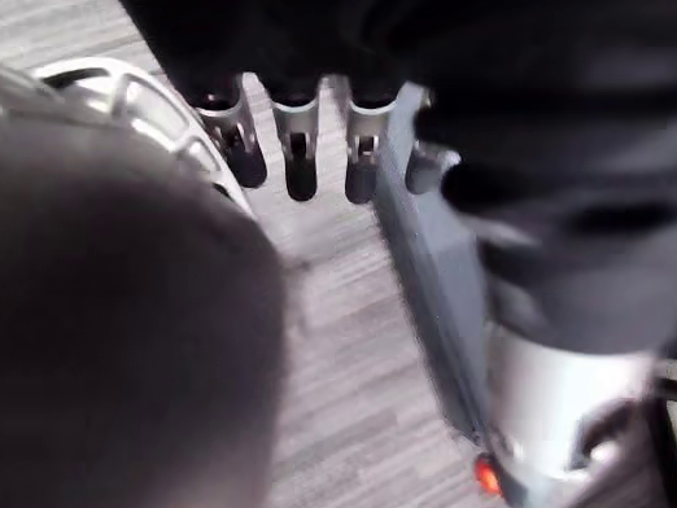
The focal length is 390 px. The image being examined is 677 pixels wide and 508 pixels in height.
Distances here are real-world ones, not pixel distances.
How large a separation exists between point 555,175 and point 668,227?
1.8 centimetres

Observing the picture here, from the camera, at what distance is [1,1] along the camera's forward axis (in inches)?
22.12

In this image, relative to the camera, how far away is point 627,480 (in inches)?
27.86

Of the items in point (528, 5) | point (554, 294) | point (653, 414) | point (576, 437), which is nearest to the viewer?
point (528, 5)

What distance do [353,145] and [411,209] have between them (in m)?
0.336

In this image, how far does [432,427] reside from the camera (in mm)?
627

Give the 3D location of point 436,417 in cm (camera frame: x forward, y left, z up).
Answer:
(62.9, -16.3, -27.2)

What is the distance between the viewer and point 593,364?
7.6 centimetres

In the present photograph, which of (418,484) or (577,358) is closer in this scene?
(577,358)

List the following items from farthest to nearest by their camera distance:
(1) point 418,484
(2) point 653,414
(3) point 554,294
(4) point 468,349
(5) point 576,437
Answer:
(2) point 653,414, (1) point 418,484, (4) point 468,349, (5) point 576,437, (3) point 554,294

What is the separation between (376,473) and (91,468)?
613mm

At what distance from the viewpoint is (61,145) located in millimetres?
128

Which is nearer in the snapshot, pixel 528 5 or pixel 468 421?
pixel 528 5

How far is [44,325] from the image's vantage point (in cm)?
9.3

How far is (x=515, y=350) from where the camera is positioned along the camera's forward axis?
0.276 ft

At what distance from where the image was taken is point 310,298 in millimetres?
606

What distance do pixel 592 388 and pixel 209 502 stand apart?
10.7 cm

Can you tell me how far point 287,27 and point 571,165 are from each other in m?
0.053

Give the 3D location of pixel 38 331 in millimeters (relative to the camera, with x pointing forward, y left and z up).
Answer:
(92, 70, -18)

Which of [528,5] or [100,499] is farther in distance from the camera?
[100,499]

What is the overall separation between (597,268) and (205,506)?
0.116 metres

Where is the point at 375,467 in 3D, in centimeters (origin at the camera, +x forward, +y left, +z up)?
(60.3, -6.0, -34.2)

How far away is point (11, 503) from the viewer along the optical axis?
0.072 meters
